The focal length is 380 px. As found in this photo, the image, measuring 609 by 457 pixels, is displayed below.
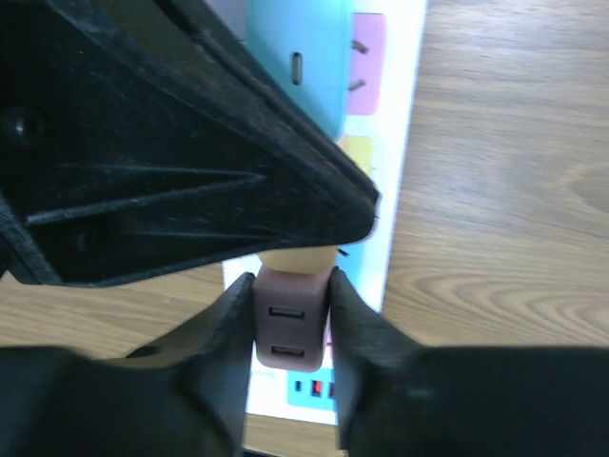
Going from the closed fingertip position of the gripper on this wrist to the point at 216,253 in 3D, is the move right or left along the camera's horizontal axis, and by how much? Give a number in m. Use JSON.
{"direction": "left", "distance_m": 0.018}

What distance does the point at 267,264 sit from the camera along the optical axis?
127mm

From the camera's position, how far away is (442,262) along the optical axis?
20.0 centimetres

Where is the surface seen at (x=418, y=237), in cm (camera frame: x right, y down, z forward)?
(5.8, 0.3, 19.5)

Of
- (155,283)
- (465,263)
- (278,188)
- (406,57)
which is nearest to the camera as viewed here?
(278,188)

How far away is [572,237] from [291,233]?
15.9 centimetres

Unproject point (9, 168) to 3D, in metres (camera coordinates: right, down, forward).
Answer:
(-0.052, -0.011, 0.064)

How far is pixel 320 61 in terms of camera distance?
0.098 m

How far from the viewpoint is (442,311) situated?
8.40 inches

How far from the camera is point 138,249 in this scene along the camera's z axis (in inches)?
3.65

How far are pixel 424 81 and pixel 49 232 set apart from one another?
0.149 meters

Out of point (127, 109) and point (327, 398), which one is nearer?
point (127, 109)

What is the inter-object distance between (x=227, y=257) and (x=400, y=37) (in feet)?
0.315

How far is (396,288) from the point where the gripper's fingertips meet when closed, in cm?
8.4

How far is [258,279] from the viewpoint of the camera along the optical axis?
12.5 centimetres

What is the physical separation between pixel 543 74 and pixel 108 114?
0.543ft

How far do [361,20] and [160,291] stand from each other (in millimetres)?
189

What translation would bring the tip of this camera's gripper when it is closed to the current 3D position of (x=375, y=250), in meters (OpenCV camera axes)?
(0.036, -0.011, 0.018)

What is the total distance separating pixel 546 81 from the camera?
155 millimetres

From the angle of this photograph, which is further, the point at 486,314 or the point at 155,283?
the point at 155,283

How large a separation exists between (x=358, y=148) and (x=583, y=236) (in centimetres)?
12.6

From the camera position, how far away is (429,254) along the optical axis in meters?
0.199

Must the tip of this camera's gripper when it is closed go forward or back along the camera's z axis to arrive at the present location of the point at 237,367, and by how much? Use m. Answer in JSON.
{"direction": "back", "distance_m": 0.054}

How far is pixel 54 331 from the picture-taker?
265mm

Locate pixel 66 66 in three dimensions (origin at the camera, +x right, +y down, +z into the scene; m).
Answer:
(-0.041, -0.028, 0.063)

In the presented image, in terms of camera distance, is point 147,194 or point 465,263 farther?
point 465,263

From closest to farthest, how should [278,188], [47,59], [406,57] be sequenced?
1. [47,59]
2. [278,188]
3. [406,57]
